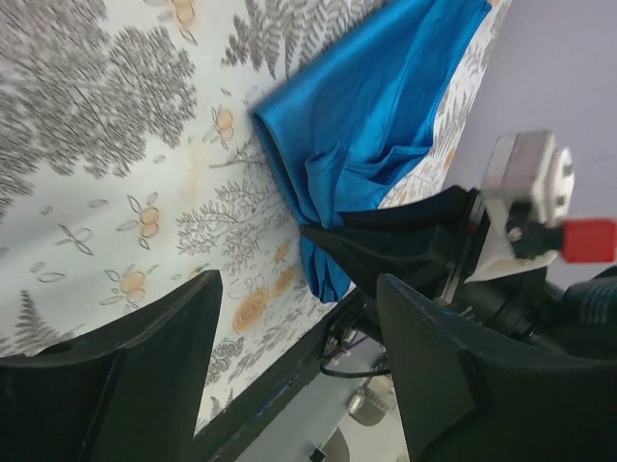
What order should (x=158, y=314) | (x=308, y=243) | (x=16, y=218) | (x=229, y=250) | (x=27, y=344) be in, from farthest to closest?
1. (x=308, y=243)
2. (x=229, y=250)
3. (x=27, y=344)
4. (x=16, y=218)
5. (x=158, y=314)

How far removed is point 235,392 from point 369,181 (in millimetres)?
233

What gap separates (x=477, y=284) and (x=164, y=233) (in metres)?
0.184

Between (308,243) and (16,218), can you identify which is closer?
(16,218)

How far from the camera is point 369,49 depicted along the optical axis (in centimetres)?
26.1

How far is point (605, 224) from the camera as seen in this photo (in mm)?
156

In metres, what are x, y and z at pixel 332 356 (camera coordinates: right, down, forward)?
(0.046, 0.179, 0.553)

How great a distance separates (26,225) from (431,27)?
13.46 inches

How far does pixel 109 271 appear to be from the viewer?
17.7cm

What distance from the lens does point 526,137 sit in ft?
0.581

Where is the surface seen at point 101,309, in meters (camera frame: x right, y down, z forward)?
(-0.097, 0.037, 0.183)

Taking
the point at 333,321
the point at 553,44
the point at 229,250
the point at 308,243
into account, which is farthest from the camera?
the point at 553,44

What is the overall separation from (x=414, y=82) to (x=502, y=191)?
0.236 m

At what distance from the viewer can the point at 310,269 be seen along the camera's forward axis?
0.328 metres

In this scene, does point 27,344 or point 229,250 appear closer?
point 27,344

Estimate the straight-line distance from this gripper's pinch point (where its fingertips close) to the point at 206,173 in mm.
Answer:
86

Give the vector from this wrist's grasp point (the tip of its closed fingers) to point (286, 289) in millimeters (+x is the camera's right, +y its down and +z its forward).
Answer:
(-11, 31, 191)

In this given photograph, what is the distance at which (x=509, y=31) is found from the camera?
0.554 meters

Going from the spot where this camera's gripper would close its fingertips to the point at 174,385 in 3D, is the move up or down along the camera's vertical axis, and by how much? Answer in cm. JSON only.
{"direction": "down", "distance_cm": 2.1}

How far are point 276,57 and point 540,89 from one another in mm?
530

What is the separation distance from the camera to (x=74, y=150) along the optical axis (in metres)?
0.140

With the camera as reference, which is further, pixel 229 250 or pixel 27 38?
pixel 229 250

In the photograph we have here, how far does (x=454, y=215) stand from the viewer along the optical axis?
0.736 feet

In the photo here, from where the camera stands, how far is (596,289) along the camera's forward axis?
0.658ft

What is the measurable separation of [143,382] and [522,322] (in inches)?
9.00

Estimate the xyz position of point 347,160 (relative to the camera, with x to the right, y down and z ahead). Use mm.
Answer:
(38, -61, 311)

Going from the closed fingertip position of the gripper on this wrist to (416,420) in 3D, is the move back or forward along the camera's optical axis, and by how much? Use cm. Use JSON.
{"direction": "back", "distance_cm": 5.2}
